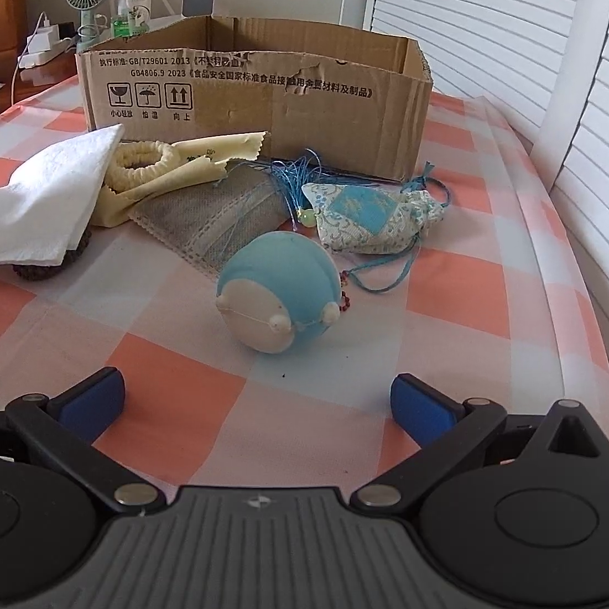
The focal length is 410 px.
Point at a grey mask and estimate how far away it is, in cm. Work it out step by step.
Location: (207, 222)
Edge pixels: (163, 243), (283, 197)
Size in pixels = √((283 - 163)² + (243 - 197)²) = 129 px
Real size ≈ 7.0 cm
Depth = focal length × real size / size in pixels = 410 × 7.0 / 129 = 22.2 cm
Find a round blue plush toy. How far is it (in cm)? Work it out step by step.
Location: (279, 293)
Edge pixels: (225, 322), (332, 261)
Size in pixels = √((332 - 225)² + (322 - 261)²) = 123 px
Real size ≈ 4.6 cm
Depth = focal length × real size / size in pixels = 410 × 4.6 / 123 = 15.3 cm
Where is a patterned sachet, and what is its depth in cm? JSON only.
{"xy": [375, 222], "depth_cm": 20.3}
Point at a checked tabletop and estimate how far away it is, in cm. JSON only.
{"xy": [317, 399], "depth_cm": 15.0}
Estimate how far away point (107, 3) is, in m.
0.793
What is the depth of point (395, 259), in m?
0.210
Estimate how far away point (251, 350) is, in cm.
16.7
